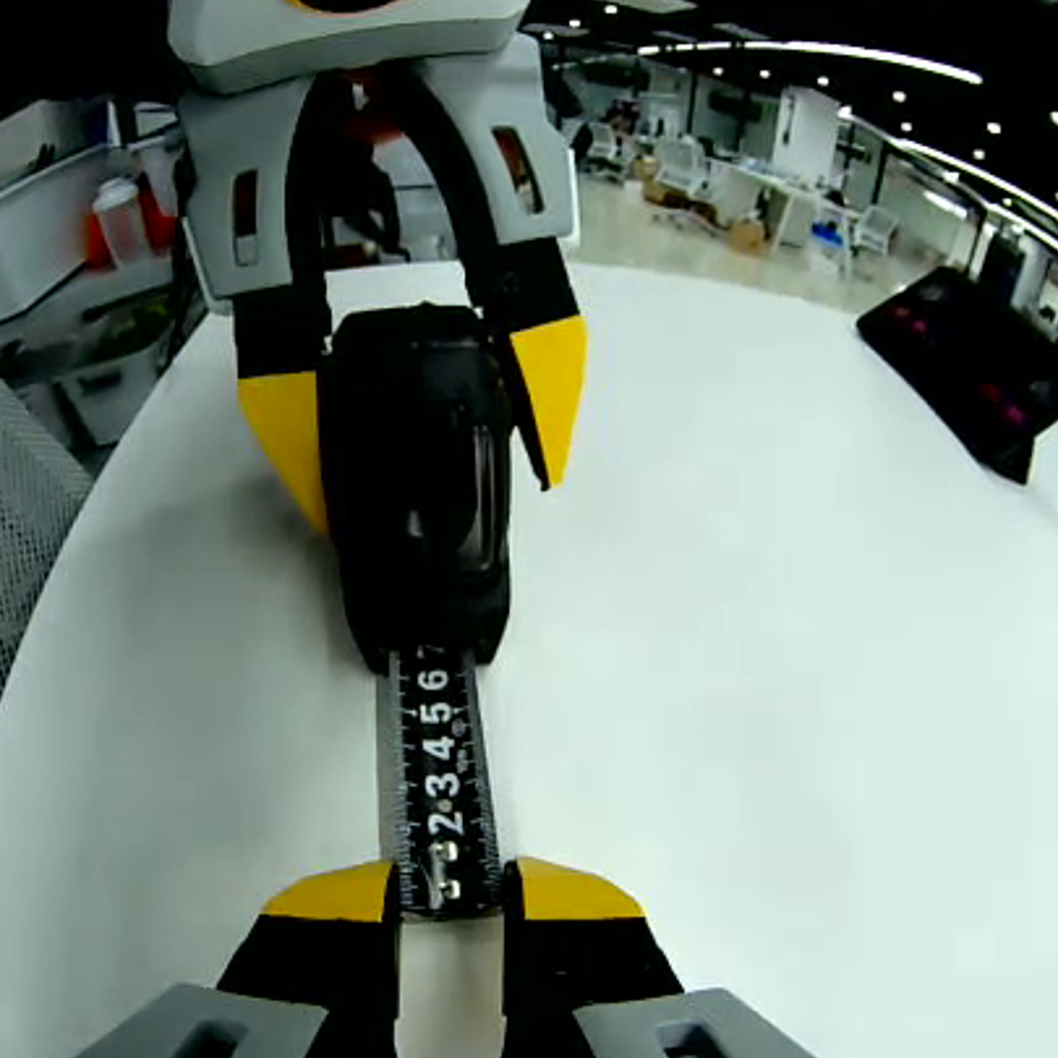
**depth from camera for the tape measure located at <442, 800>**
4.9 in.

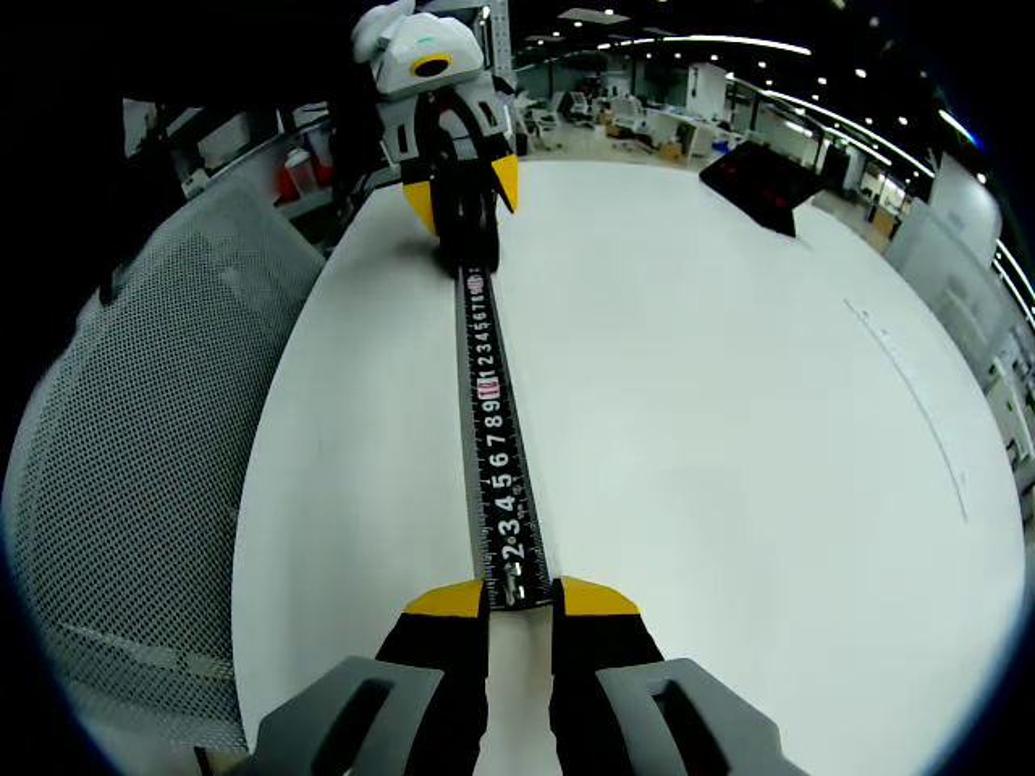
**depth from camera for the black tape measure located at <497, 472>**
5.7 in.

